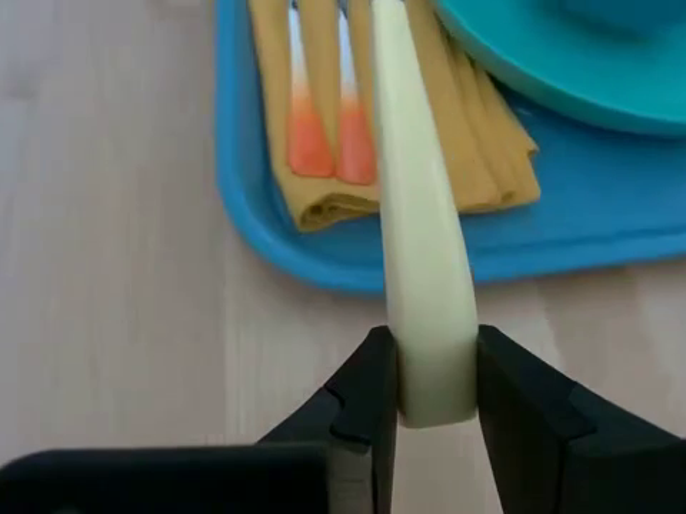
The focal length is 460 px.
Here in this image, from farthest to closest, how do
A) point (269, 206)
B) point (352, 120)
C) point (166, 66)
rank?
point (166, 66) → point (352, 120) → point (269, 206)

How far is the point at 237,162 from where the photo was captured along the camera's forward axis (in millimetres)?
213

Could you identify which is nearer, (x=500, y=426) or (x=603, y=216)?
(x=500, y=426)

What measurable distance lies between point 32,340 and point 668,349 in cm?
27.5

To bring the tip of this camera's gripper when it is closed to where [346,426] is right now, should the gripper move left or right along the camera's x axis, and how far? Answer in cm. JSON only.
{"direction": "left", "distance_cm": 2.0}

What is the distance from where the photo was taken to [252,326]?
202mm

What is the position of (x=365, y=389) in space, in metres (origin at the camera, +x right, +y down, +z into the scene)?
(0.004, 0.021, 0.074)

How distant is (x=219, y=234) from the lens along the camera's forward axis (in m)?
0.22

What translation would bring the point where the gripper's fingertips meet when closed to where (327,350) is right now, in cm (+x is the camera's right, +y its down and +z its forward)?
(-2.7, 1.9, 9.0)

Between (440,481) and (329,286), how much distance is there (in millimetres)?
88

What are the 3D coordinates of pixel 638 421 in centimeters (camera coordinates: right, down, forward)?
(4.0, 2.3, 5.9)

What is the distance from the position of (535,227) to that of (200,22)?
22.6cm

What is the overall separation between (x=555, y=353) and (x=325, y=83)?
17.6cm

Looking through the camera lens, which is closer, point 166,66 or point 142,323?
point 142,323

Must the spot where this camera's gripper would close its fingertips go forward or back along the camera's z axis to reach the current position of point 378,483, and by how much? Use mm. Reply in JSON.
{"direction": "back", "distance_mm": 45}

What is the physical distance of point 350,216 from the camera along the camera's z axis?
216 millimetres

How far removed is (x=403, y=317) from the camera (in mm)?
100

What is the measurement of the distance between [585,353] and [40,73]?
31.1 cm

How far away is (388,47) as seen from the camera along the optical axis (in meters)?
0.13

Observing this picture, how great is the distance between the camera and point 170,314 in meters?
0.20

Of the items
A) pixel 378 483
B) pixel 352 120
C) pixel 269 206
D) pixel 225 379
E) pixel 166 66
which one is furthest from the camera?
pixel 166 66

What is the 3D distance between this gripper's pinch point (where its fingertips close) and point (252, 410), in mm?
105

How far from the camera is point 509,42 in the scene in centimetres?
26.5

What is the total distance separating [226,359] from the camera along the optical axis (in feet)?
0.64

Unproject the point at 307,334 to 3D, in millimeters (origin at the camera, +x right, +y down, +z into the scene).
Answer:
(-14, 33, 200)

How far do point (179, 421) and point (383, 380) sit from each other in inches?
5.32
